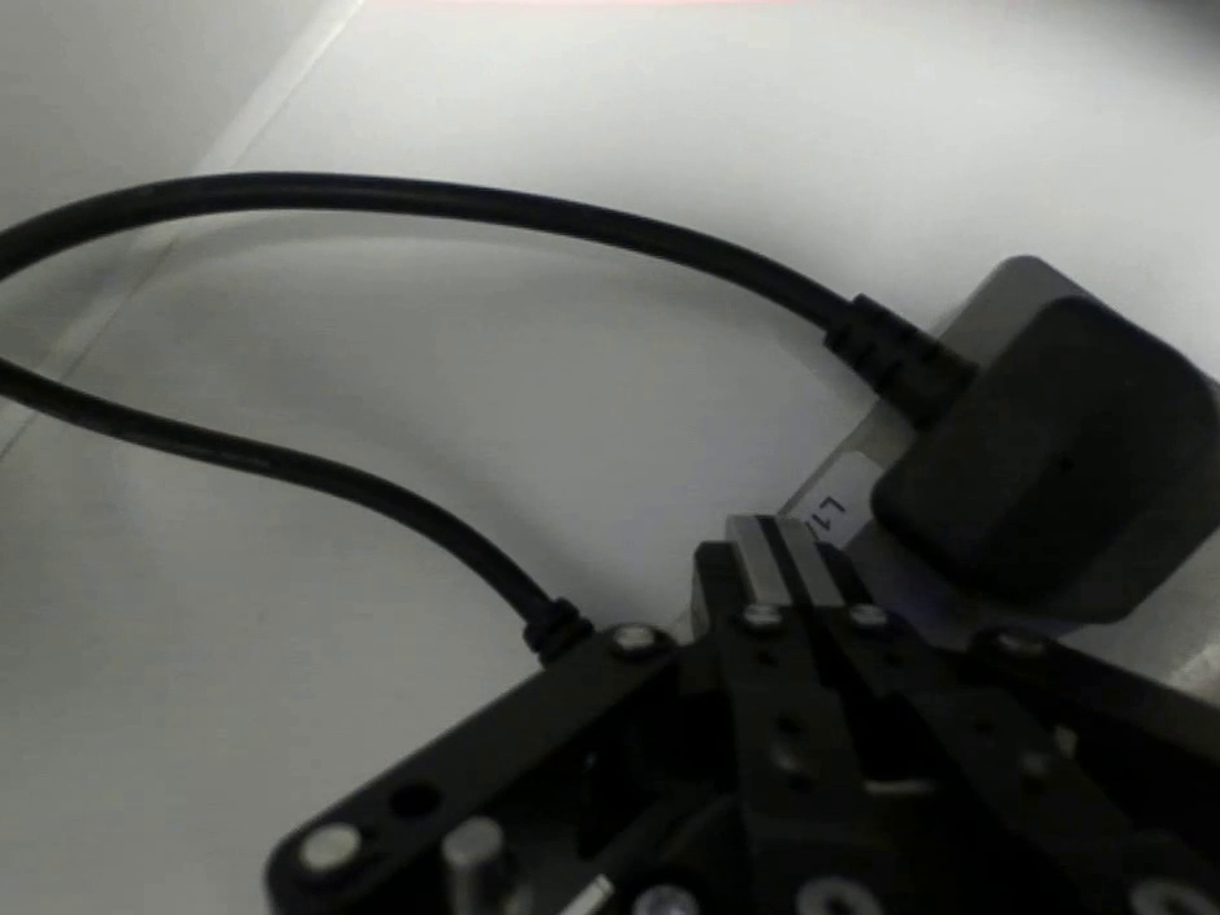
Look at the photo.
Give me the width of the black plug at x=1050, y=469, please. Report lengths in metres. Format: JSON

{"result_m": 0.049}

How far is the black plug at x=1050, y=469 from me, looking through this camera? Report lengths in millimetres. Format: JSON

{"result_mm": 139}

